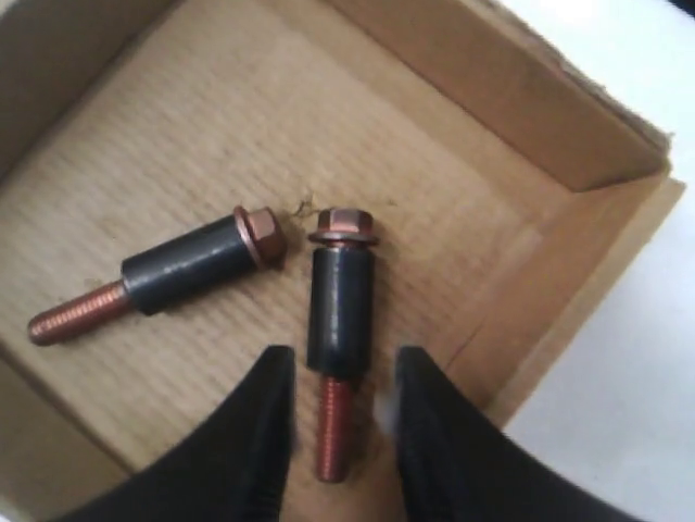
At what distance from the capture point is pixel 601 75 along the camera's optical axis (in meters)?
0.17

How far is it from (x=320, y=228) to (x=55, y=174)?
0.08m

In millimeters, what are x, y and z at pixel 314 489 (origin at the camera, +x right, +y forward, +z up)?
(-10, 147, -69)

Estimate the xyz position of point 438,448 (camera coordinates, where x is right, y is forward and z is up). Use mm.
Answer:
(13, 80, -31)

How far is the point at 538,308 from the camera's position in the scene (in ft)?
0.42

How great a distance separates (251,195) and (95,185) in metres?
0.05

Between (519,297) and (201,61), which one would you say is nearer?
(519,297)

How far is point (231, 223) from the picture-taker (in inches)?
5.64

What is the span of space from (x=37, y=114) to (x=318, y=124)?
8.1 centimetres

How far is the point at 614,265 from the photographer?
0.12 metres

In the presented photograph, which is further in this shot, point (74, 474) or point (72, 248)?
point (72, 248)

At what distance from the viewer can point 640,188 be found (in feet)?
0.41

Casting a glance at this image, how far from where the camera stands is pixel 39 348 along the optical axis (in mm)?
153

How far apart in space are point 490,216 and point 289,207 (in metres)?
0.06

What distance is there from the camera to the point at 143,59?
16.5cm

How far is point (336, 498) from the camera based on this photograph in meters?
0.14
